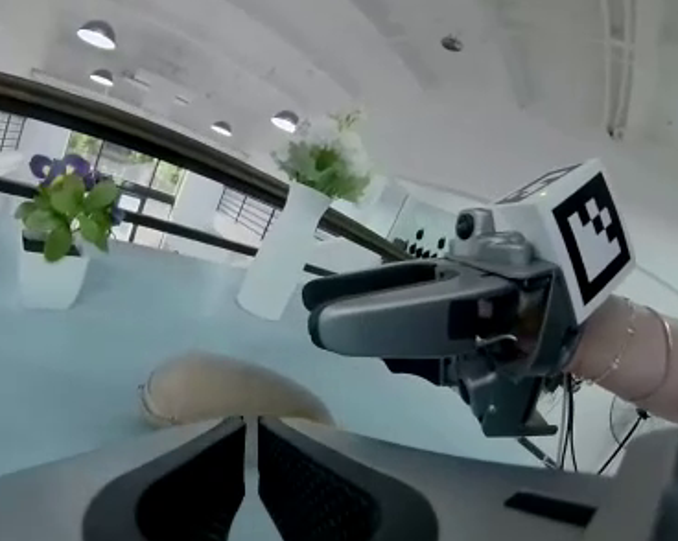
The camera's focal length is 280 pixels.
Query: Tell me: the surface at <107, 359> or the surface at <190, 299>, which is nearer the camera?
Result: surface at <107, 359>
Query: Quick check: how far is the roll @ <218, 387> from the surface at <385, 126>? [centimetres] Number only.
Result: 502.6
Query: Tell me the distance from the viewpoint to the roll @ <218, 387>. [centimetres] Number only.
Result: 17.9
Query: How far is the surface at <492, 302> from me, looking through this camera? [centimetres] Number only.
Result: 13.2
